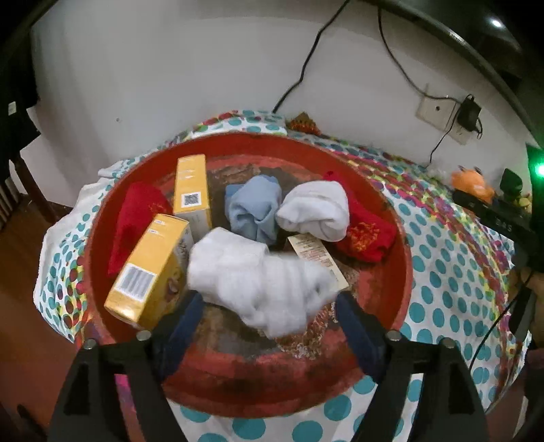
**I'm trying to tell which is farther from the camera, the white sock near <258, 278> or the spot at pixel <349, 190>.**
spot at pixel <349, 190>

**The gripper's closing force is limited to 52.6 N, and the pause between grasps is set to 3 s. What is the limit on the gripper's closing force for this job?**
The gripper's closing force is limited to 52.6 N.

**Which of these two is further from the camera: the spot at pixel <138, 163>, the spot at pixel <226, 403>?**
spot at pixel <138, 163>

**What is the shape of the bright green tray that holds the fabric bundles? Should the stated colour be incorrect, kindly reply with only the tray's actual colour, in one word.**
Brown

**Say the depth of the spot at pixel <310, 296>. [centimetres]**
12.7

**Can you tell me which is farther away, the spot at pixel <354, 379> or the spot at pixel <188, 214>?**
spot at pixel <188, 214>

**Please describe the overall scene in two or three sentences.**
A round, reddish-brown tray rests on a table covered with a dotted, patterned cloth against a pale wall. The tray holds small boxes and several bundles of fabric in white, red and grey-blue. Dark gripper fingers are visible at the bottom of the view, and black cables run near the wall.

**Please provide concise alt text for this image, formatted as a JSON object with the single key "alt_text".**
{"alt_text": "A round reddish-brown tray holding small boxes and bundled fabric items on a table with a polka-dot covering."}

